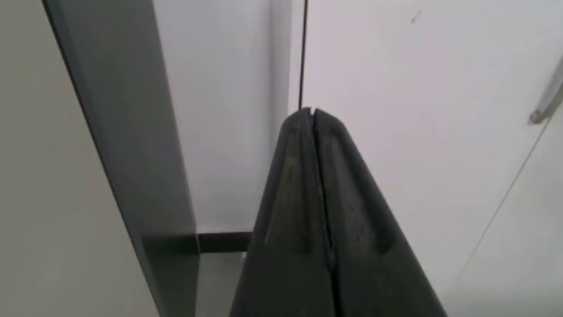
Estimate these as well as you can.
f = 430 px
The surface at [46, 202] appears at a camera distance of forty-two centimetres.
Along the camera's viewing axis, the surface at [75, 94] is thirty-four centimetres out.
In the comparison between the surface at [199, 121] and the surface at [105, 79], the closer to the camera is the surface at [105, 79].
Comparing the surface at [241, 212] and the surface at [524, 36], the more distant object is the surface at [241, 212].
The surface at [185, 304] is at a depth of seventy-five centimetres.
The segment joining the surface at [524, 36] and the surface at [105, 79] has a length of thirty-four centimetres.
